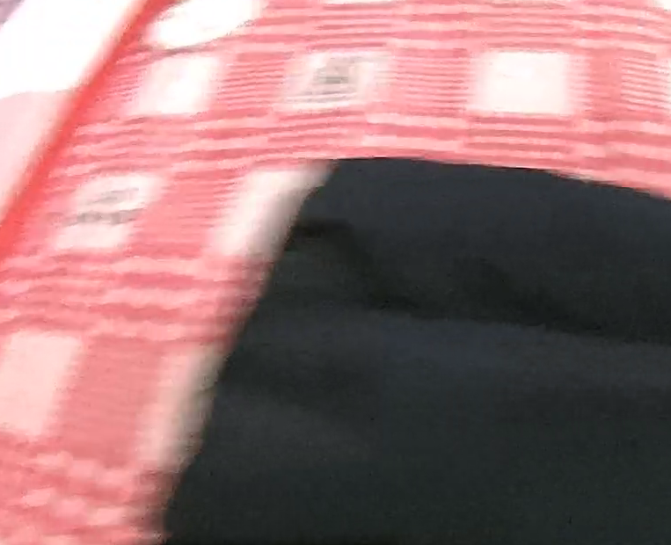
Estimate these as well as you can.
Prompt: what depth is the point at (79, 542) at
Response: roughly 12.4 centimetres

Prompt: what depth is the point at (33, 218) at
Response: roughly 19.5 centimetres

Prompt: what depth is the point at (164, 165) at
Response: roughly 19.0 centimetres

Prompt: what depth is the point at (617, 78) at
Response: roughly 16.8 centimetres

Prompt: what depth is the point at (646, 60) at
Response: roughly 17.0 centimetres

Prompt: what depth is the point at (157, 218) at
Response: roughly 17.7 centimetres

Prompt: Judging from the image, how far is the point at (617, 78) from the point at (79, 542)?
Response: roughly 22.0 centimetres

Prompt: what's the real distance the point at (646, 60) to the point at (33, 218)
Response: roughly 23.5 centimetres

